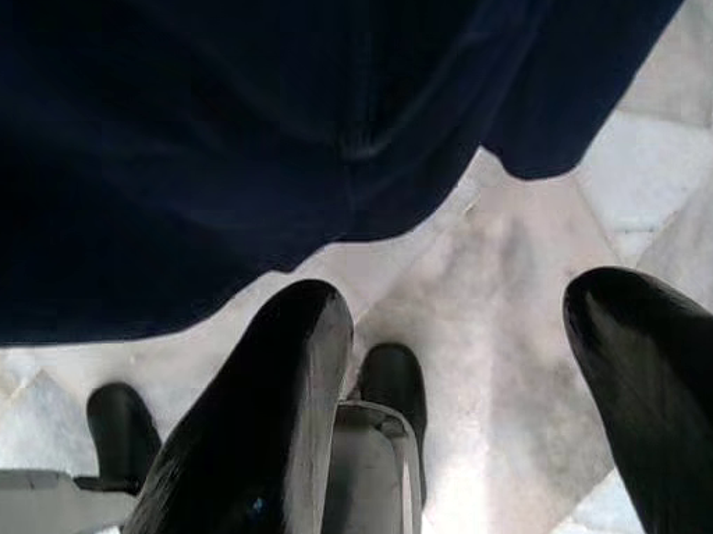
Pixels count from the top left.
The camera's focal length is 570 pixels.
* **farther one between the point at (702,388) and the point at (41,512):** the point at (41,512)
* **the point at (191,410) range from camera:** 6.7 centimetres
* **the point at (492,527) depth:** 63.3 centimetres
